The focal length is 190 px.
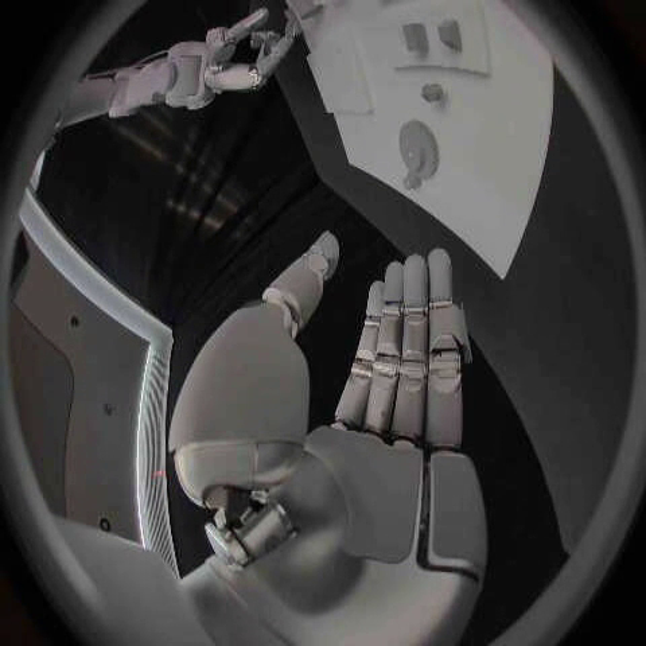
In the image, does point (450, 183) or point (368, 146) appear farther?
point (368, 146)

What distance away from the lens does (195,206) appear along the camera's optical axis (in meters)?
0.656

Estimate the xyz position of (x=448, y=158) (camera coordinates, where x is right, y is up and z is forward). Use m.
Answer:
(0.109, 0.118, 0.114)

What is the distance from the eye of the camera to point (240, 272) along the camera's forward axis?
2.960 ft

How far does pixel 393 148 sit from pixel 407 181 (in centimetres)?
5.0

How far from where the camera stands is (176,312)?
1.020 meters

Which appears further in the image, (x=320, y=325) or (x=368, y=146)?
(x=320, y=325)

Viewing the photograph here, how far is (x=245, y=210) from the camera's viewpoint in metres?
0.775

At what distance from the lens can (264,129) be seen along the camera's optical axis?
552 mm

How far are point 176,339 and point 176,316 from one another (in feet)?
0.420

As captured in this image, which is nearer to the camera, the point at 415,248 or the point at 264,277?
the point at 415,248

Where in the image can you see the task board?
(517, 176)

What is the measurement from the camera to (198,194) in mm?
624

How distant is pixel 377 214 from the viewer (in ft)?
1.178

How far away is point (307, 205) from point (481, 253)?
87.2 cm

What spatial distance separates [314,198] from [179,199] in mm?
652

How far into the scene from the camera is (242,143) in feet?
1.831

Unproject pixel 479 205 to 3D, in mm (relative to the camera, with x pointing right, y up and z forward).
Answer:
(131, 82, 110)
